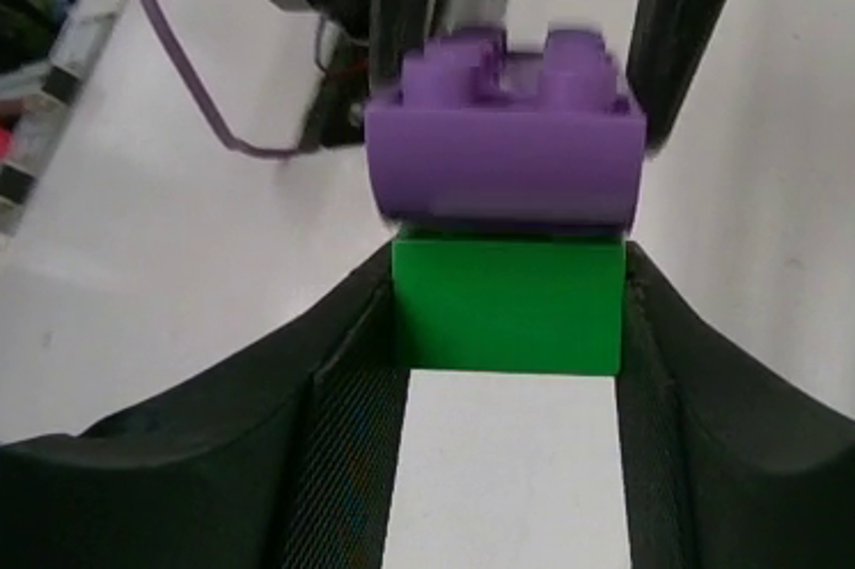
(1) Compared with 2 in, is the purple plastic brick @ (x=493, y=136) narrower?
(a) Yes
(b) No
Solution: a
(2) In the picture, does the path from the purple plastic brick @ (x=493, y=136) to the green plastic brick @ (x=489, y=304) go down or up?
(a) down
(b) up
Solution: a
